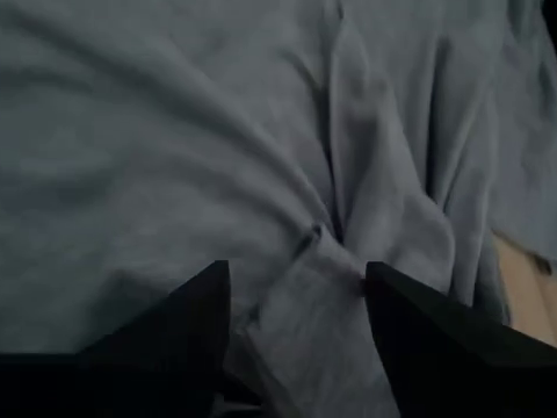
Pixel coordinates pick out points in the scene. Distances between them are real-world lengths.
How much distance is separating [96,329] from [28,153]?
0.174 feet

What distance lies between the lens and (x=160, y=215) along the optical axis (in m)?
0.117

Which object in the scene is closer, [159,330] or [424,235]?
[159,330]

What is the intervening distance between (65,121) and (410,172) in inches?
4.84

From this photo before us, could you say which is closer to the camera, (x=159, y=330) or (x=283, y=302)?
(x=159, y=330)

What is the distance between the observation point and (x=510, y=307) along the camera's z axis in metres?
0.211

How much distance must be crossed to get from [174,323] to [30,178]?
0.222 ft

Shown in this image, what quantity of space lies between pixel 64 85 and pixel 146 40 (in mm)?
32

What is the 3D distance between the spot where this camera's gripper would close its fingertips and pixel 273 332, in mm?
19

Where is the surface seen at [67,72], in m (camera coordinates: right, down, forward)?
(-0.065, -0.042, 0.113)

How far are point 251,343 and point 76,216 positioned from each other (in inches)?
2.46

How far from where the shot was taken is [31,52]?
0.359 ft

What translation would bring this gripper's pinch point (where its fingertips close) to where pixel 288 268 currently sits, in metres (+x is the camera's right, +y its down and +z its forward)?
(-0.003, 0.001, 0.018)

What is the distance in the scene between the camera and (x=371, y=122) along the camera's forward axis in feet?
0.502

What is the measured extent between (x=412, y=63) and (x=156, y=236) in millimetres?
156

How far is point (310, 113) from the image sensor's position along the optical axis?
15.6cm

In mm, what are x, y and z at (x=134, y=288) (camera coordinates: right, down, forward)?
(-42, 23, 107)

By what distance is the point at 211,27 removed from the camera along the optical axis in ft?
0.475

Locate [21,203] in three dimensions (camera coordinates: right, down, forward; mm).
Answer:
(-70, -1, 99)

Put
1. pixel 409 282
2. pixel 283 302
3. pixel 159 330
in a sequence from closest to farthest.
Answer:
pixel 159 330, pixel 409 282, pixel 283 302

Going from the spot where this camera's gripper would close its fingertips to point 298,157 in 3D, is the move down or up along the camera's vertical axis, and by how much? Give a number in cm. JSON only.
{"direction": "up", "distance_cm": 3.9}

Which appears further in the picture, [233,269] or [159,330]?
[233,269]

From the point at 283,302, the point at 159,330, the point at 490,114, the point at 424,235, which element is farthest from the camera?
the point at 490,114

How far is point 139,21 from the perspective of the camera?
0.420 feet

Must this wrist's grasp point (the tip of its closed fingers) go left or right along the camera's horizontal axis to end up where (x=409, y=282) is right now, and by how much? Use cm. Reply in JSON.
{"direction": "right", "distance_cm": 2.5}

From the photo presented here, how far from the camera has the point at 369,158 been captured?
15.0 cm

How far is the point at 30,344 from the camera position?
0.305ft
